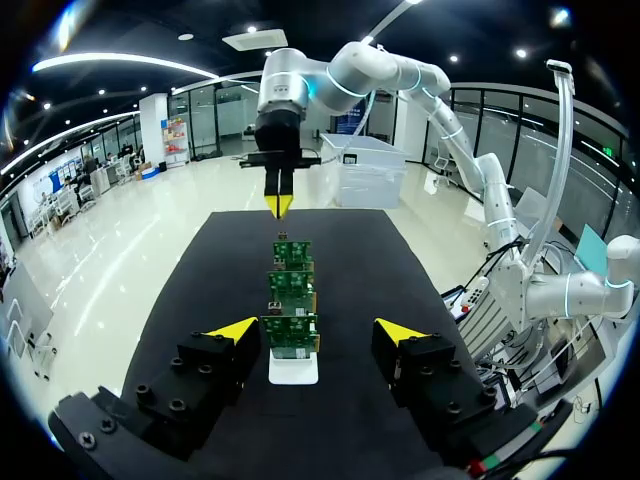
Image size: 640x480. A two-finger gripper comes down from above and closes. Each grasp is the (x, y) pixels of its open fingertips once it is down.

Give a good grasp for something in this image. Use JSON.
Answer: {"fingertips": [[260, 330], [319, 321]]}

